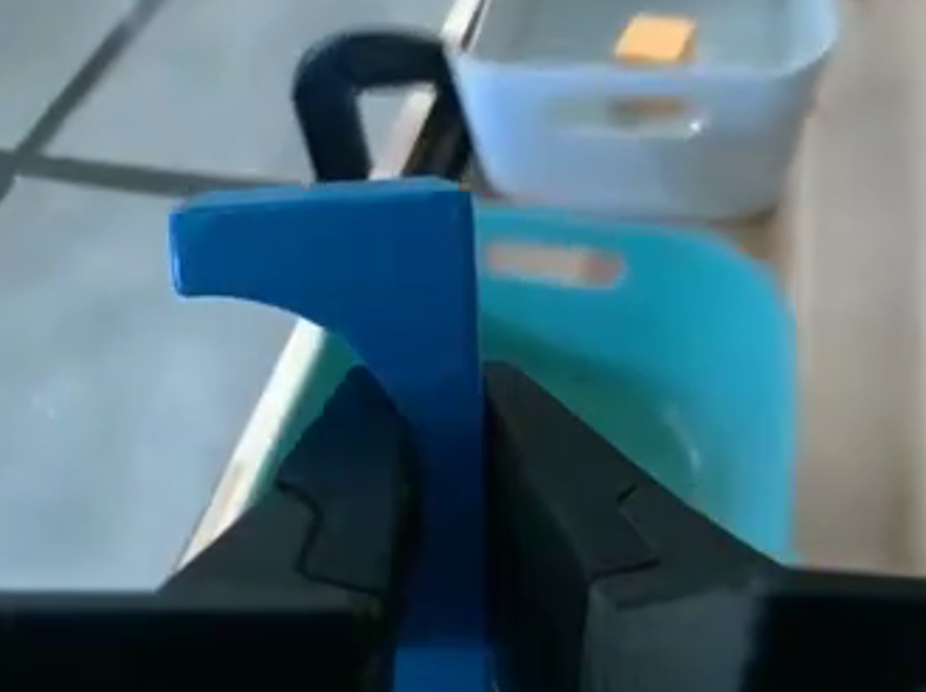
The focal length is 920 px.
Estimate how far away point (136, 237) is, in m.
1.70
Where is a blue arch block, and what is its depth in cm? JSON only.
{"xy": [350, 257], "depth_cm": 8.6}
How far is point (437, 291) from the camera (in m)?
0.09
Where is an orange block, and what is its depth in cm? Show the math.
Location: (657, 40)
Edges: (617, 39), (693, 39)
Size in pixels = 693 - 617 = 76 px
Physical size ≈ 3.2 cm
Distance from the camera = focal length · physical size / size in pixels = 920 · 3.2 / 76 = 38.7 cm
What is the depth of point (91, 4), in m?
2.34
